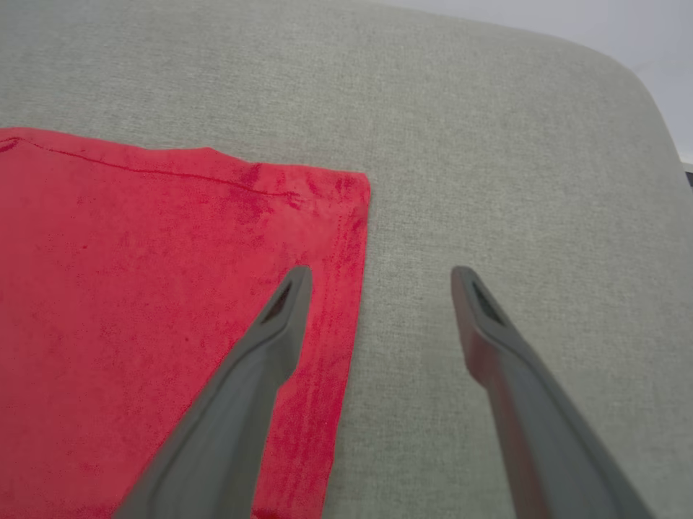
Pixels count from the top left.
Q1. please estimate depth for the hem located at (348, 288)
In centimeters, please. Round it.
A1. 18 cm

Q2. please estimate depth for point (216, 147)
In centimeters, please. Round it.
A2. 21 cm

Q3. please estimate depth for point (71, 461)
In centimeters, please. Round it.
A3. 15 cm

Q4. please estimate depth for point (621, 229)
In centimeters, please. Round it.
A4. 21 cm

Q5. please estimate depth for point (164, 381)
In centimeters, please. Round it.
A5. 16 cm

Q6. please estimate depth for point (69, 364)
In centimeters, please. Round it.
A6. 16 cm

